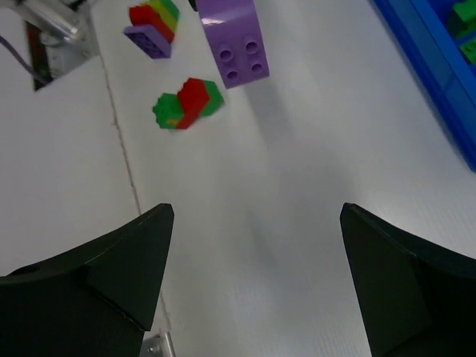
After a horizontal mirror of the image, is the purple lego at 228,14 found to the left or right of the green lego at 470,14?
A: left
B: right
B

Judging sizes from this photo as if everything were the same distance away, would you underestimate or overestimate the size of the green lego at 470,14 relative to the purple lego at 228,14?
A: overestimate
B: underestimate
B

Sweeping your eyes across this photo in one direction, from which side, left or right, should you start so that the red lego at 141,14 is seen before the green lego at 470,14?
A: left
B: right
A

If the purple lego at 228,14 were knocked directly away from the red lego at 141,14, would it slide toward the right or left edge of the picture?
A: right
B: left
A

